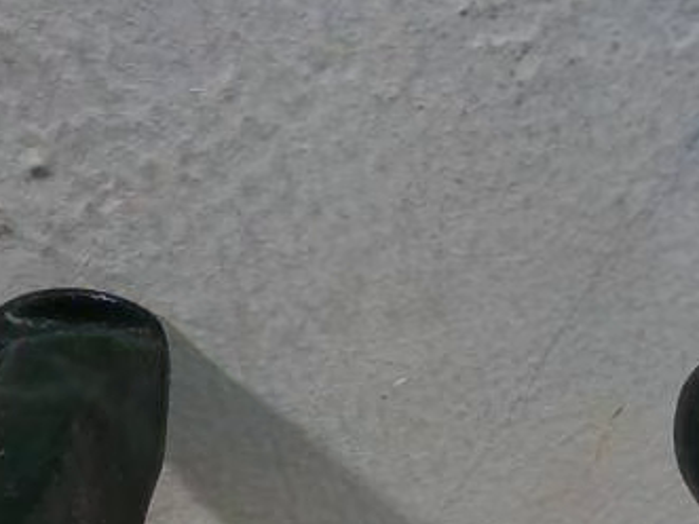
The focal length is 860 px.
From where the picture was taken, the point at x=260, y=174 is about 9.7 centimetres away.
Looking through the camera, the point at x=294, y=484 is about 12.6 centimetres away.
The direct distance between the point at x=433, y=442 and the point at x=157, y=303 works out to 4.9 centimetres.
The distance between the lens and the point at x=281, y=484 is 12.5 centimetres.
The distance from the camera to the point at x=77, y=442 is 7.3 centimetres.
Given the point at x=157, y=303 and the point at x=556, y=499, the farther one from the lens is the point at x=556, y=499.
